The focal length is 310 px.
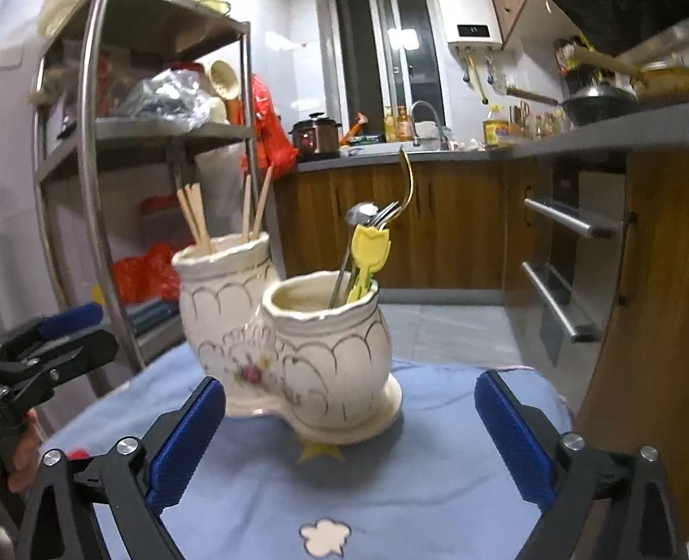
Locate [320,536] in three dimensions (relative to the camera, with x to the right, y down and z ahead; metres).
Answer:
(-0.016, 0.156, 0.144)

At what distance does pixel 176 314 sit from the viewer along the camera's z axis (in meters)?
0.628

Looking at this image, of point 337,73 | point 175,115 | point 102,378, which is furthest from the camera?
point 337,73

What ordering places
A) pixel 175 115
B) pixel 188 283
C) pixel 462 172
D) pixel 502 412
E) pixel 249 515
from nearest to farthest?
pixel 502 412 → pixel 249 515 → pixel 188 283 → pixel 175 115 → pixel 462 172

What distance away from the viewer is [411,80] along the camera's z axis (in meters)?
1.833

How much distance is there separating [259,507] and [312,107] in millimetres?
2116

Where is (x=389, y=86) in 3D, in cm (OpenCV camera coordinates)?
(30.5, -135.7, 188.9)

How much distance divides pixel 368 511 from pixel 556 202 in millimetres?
812

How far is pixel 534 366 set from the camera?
2.822 feet

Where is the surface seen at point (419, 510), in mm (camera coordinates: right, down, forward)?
(47, 145, 154)

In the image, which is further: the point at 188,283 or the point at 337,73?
the point at 337,73

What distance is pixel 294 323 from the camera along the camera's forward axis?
7.24 inches

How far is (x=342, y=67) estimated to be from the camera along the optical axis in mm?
1923

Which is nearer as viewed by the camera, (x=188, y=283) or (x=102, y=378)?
(x=188, y=283)

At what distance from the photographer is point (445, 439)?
0.210 m

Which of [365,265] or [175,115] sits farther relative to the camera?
[175,115]

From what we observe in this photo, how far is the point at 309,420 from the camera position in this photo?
0.688 ft

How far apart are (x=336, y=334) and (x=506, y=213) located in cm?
143.1

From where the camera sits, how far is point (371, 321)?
0.200 metres

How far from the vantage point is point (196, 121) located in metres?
0.587

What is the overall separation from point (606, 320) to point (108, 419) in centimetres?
73.0

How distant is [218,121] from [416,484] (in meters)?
0.868

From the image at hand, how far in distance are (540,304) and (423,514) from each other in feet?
2.892
